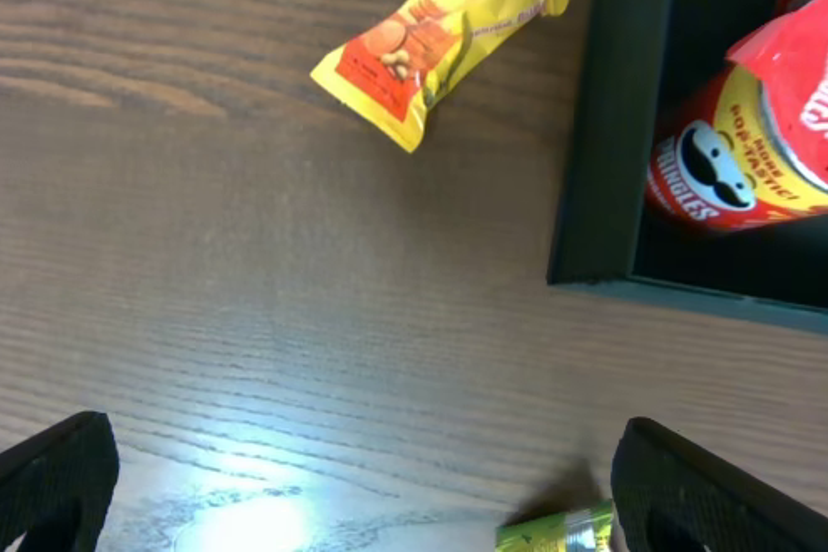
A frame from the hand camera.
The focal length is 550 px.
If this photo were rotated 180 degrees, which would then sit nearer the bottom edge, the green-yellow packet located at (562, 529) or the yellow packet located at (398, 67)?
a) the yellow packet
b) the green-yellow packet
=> a
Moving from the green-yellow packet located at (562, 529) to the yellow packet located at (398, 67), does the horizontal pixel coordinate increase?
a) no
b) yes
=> a
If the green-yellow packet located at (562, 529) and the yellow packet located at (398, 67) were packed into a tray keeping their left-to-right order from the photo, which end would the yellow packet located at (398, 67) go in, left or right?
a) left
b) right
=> a
